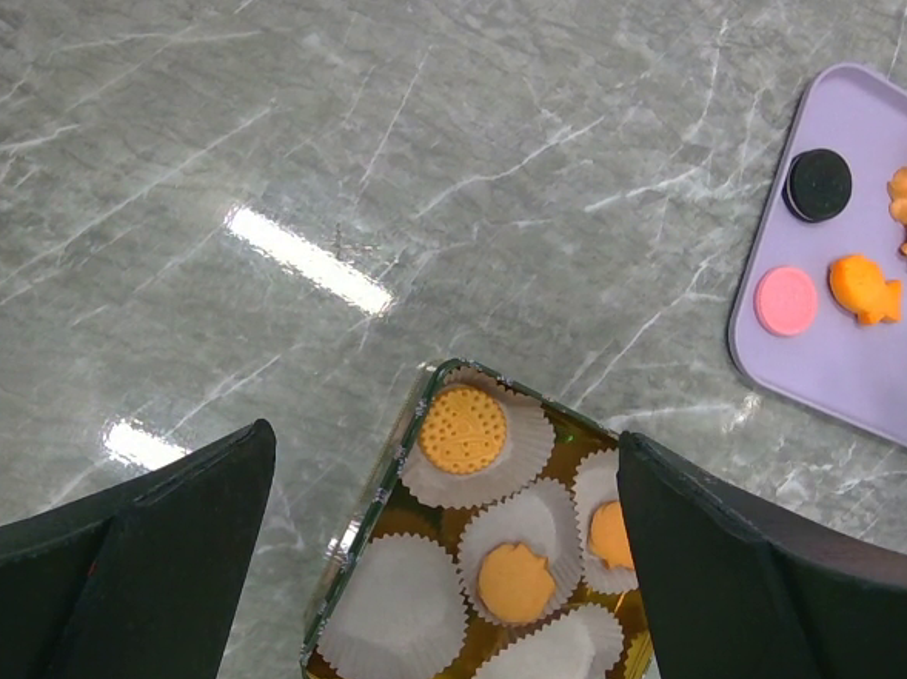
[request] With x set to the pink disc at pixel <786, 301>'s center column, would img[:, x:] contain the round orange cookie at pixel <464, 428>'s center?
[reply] no
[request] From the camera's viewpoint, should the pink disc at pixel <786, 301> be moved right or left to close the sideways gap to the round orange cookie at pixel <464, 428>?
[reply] left
